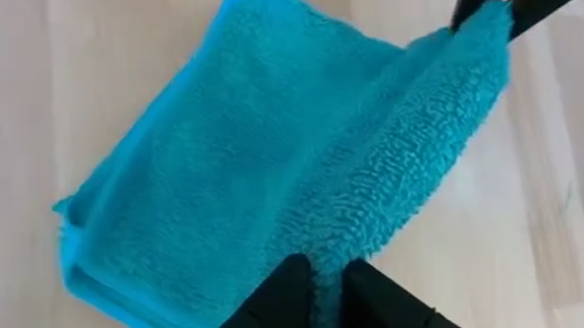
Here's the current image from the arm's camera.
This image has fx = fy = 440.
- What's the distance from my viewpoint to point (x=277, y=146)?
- around 19.0cm
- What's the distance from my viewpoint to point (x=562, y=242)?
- around 25.3cm
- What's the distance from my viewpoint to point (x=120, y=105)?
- around 18.2cm
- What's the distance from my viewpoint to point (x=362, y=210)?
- around 10.7cm
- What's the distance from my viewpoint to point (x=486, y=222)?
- around 23.6cm
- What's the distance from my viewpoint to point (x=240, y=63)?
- around 19.6cm
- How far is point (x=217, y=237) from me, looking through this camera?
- around 17.3cm
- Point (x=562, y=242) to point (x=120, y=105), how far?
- around 24.8cm
